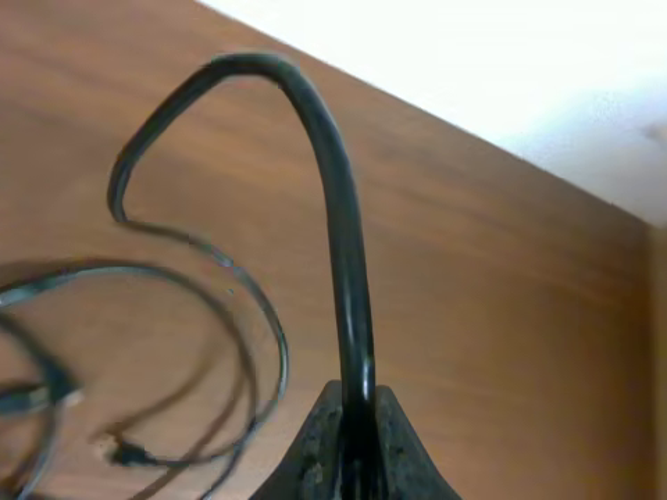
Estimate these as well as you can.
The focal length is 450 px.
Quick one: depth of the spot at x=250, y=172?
Approximately 40.2 centimetres.
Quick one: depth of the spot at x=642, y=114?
Approximately 43.4 centimetres.
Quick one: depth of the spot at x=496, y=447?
Approximately 45.9 centimetres.
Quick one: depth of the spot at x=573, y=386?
Approximately 52.4 centimetres.
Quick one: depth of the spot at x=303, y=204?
Approximately 41.8 centimetres.
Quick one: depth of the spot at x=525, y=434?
Approximately 47.9 centimetres.
